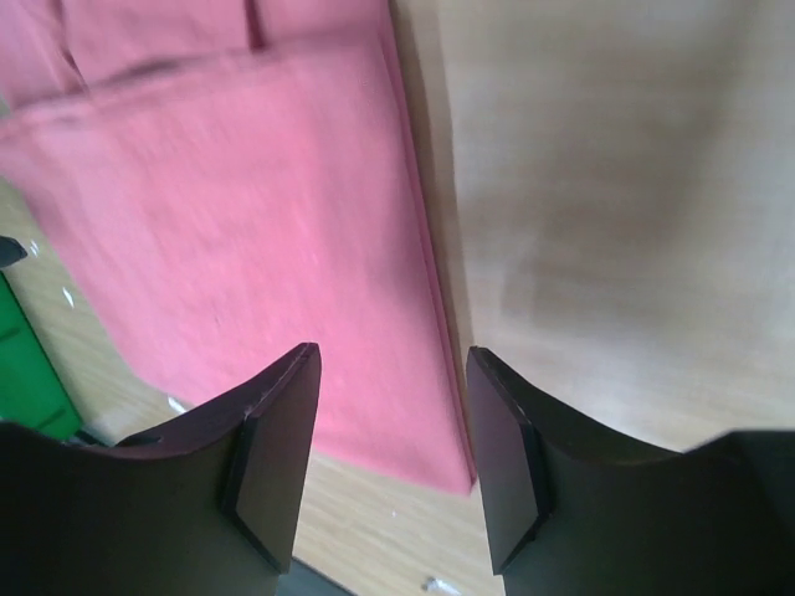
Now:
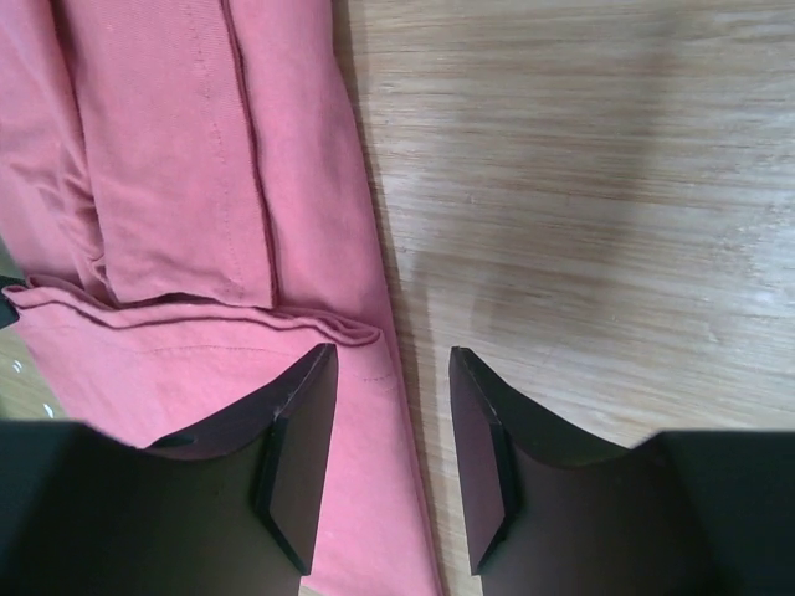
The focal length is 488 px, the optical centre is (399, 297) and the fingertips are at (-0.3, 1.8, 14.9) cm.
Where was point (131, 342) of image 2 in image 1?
[107, 142]
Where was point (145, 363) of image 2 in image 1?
[128, 175]
